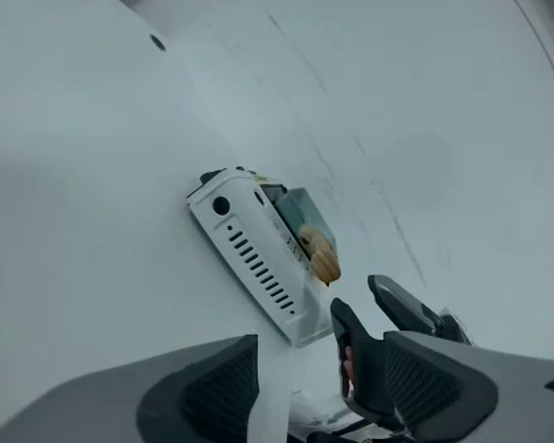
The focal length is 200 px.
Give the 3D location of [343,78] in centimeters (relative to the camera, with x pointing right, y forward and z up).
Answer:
(16.8, 48.9, 41.3)

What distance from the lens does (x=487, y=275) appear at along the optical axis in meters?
0.48

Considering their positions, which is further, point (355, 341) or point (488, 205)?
point (488, 205)

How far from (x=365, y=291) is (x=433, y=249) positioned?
268 millimetres

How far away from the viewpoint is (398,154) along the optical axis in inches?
19.51

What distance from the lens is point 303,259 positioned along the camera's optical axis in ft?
0.95

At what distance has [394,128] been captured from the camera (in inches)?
19.09

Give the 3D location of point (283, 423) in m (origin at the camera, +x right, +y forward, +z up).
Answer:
(-0.006, 0.166, -0.229)

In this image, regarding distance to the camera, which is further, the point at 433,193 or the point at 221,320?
the point at 433,193

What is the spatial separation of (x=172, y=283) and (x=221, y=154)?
1.195ft

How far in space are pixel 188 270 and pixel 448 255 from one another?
2.395ft

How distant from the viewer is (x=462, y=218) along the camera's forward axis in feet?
1.57

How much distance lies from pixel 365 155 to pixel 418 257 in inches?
14.45

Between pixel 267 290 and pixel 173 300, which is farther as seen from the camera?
pixel 267 290

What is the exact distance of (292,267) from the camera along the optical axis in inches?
10.04

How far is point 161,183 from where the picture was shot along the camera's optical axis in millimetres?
252

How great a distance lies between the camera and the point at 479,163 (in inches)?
17.21
